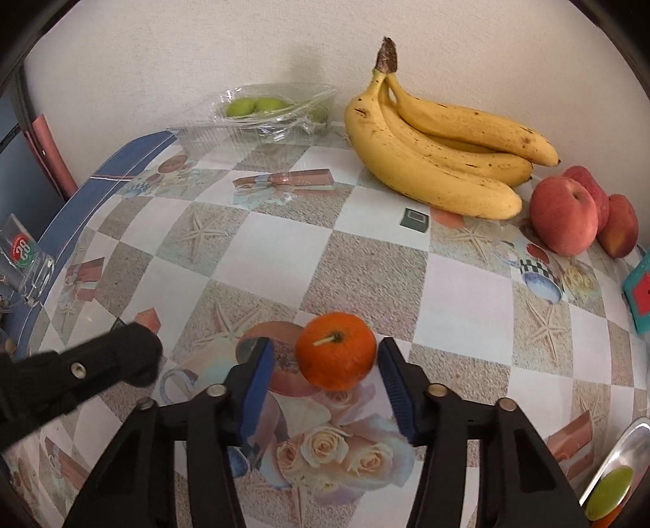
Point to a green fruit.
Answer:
[609,492]

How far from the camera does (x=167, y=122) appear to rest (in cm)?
34.4

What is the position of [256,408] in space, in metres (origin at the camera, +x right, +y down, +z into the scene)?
(-0.024, 0.046, 0.078)

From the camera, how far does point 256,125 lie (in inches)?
6.98

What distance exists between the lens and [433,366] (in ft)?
0.379

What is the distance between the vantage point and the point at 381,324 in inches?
5.12

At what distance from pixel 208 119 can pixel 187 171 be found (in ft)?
0.320

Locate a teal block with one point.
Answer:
(640, 293)

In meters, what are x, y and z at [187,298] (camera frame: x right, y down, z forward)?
(-0.090, 0.013, 0.147)

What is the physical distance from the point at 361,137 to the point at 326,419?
19.5cm

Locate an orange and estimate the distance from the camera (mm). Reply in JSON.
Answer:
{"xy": [335, 350], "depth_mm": 98}

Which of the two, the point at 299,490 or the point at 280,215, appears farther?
the point at 280,215

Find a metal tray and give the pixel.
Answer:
[634,439]

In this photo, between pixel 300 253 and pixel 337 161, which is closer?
pixel 300 253

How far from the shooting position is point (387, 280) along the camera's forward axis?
0.471 ft

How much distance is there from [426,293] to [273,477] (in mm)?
131

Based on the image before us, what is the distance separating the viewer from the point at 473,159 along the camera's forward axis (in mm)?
167

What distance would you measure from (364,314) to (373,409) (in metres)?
0.052

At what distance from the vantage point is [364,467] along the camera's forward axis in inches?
3.65

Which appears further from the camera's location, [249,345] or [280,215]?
[280,215]

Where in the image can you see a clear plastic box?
(264, 110)

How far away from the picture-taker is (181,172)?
23.7 centimetres
